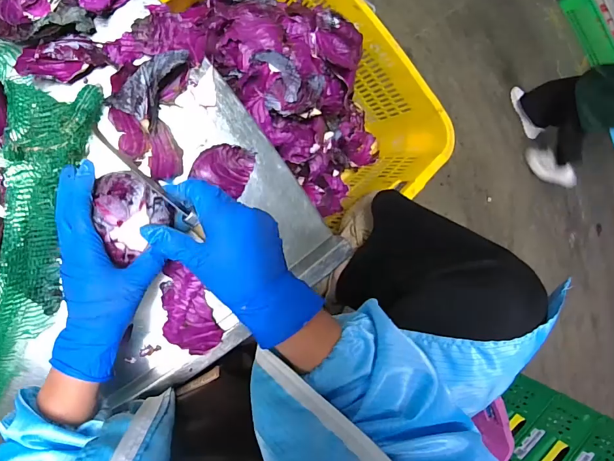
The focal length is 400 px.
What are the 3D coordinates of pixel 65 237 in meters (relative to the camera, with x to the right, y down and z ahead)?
(-0.210, 0.007, 0.306)

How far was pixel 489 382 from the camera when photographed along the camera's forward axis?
326 mm

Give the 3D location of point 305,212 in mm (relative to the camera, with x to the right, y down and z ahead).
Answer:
(-2, -21, 482)

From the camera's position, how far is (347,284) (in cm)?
60.9

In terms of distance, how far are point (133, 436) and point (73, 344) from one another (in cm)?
10.2

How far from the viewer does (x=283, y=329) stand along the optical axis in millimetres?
324

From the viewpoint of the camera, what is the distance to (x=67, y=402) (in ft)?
0.918

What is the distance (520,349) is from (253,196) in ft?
1.075

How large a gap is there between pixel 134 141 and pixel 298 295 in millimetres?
235

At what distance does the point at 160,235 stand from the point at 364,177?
2.382ft

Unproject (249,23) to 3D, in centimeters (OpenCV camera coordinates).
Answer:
(-8.4, -36.1, 63.3)

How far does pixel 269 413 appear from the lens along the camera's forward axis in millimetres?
283

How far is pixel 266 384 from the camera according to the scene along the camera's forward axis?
314 millimetres

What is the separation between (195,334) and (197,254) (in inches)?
5.68

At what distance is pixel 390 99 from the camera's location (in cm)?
87.6

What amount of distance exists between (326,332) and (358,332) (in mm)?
28

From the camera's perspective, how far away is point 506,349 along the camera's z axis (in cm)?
30.9

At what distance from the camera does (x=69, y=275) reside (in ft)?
0.992
